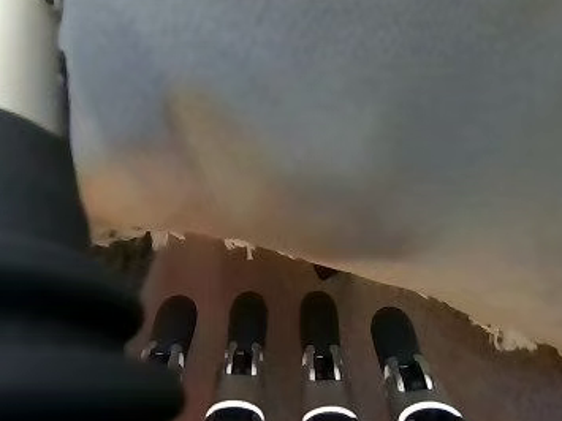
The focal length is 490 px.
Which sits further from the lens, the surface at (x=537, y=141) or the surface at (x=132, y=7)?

Between the surface at (x=132, y=7) and the surface at (x=537, y=141), the one lying at greater depth is the surface at (x=537, y=141).

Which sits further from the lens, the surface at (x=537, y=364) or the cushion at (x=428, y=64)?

Between the cushion at (x=428, y=64) and the surface at (x=537, y=364), the one lying at greater depth is the surface at (x=537, y=364).

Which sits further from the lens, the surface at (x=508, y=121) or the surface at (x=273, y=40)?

Between the surface at (x=273, y=40) and the surface at (x=508, y=121), the one lying at greater depth is the surface at (x=508, y=121).

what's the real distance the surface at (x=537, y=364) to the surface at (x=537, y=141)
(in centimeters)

The actual distance between the surface at (x=537, y=364) and the surface at (x=537, y=141) is close to 27.5 cm.

